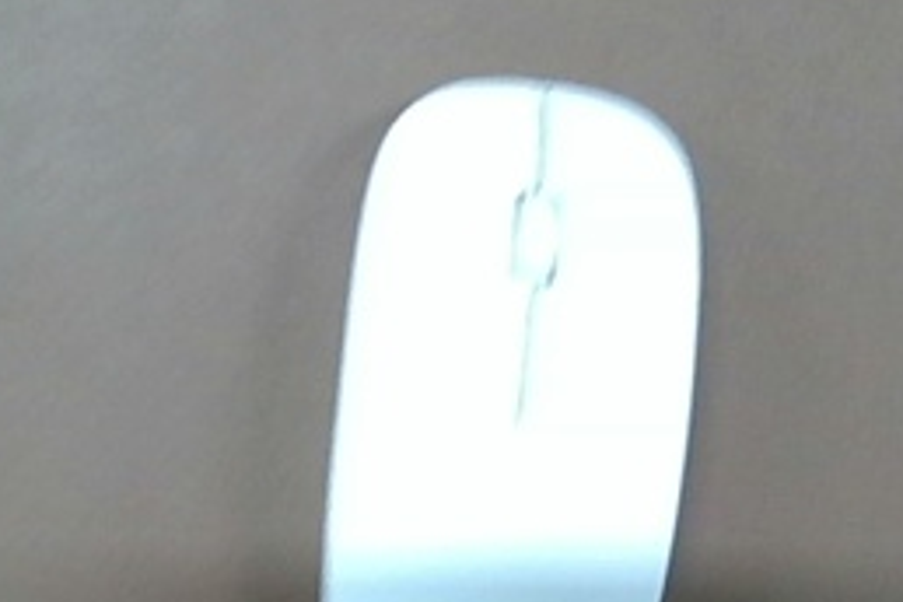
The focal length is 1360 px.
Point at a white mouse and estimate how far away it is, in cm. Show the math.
Location: (526, 264)
Edge pixels: (341, 393), (689, 432)
Apparent size = sqrt((689 - 341)**2 + (432 - 393)**2) = 350 px
Real size ~ 5.8 cm
Distance = focal length * real size / apparent size = 1360 * 5.8 / 350 = 22.5 cm
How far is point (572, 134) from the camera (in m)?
0.226
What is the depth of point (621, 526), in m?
0.228
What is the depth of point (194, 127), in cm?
23.4
